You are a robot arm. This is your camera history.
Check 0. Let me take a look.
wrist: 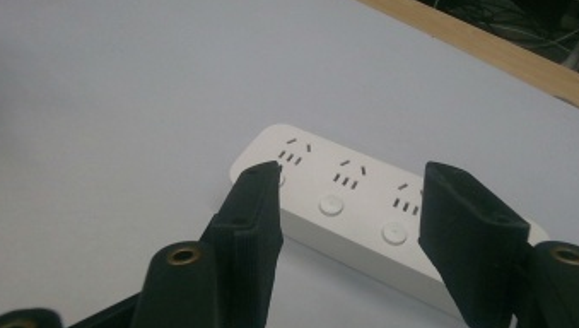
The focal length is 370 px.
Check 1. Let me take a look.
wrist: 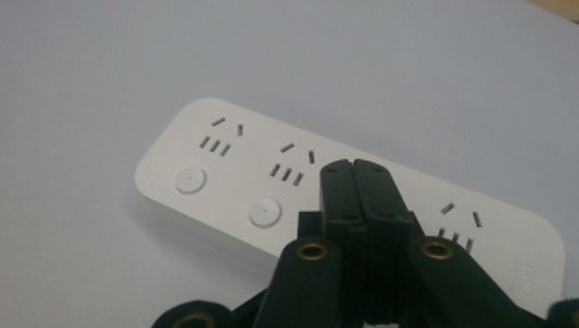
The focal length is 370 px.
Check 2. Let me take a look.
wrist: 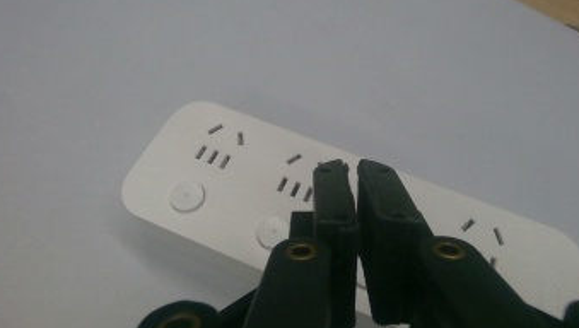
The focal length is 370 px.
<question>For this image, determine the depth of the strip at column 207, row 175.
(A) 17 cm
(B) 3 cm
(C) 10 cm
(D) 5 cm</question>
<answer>A</answer>
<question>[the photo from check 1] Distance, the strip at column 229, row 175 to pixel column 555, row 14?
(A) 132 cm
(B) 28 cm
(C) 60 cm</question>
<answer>B</answer>
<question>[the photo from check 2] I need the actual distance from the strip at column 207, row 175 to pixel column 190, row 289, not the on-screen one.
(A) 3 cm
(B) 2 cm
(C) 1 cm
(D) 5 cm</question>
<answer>D</answer>
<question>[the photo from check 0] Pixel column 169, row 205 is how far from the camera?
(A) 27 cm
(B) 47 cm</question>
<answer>A</answer>
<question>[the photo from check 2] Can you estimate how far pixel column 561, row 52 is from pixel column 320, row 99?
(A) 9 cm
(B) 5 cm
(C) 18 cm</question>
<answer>C</answer>
